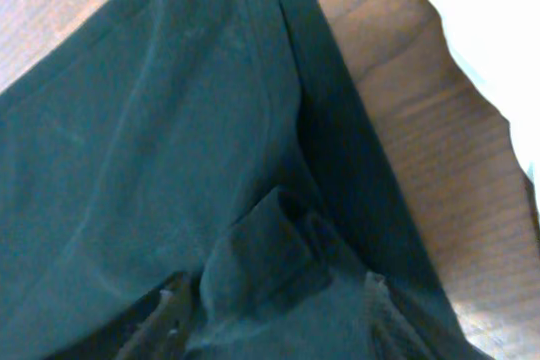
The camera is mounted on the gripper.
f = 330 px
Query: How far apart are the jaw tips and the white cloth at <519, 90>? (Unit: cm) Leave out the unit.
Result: 9.7
